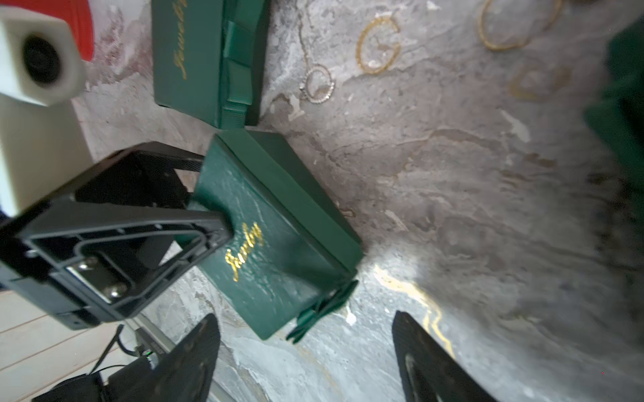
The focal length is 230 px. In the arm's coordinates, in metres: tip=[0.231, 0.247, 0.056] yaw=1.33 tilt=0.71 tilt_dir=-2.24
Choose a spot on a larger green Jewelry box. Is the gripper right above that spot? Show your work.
Larger green Jewelry box: pixel (282, 271)
Spot straight below the gripper: (356, 283)
Gap right in the image: about -0.024 m
Gap up in the image: about 0.013 m
Image right, in the arm's axes = (cos(yaw), sin(yaw)) = (cos(1.33), sin(1.33)) = (0.238, 0.971)
Image up, in the arm's axes = (-sin(yaw), cos(yaw)) = (-0.971, 0.238)
Move = gap right * image right + gap up * image up = -0.024 * (0.238, 0.971) + 0.013 * (-0.971, 0.238) = (-0.018, -0.020) m
Target = tip + move = (0.231, 0.247) + (-0.018, -0.020) = (0.213, 0.227) m
Length of the move = sqrt((-0.018)^2 + (-0.020)^2) = 0.027 m
Lined up (within 0.02 m)? 0.027 >= 0.02, so no
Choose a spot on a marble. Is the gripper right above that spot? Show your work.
Marble: pixel (468, 173)
Spot straight below the gripper: (356, 283)
Gap right in the image: about 0.045 m
Gap up in the image: about 0.060 m
Image right, in the arm's axes = (cos(yaw), sin(yaw)) = (cos(1.33), sin(1.33)) = (0.238, 0.971)
Image up, in the arm's axes = (-sin(yaw), cos(yaw)) = (-0.971, 0.238)
Move = gap right * image right + gap up * image up = 0.045 * (0.238, 0.971) + 0.060 * (-0.971, 0.238) = (-0.048, 0.058) m
Target = tip + move = (0.231, 0.247) + (-0.048, 0.058) = (0.183, 0.305) m
Length of the move = sqrt((-0.048)^2 + 0.058^2) = 0.075 m
Lined up (within 0.02 m)? 0.075 >= 0.02, so no
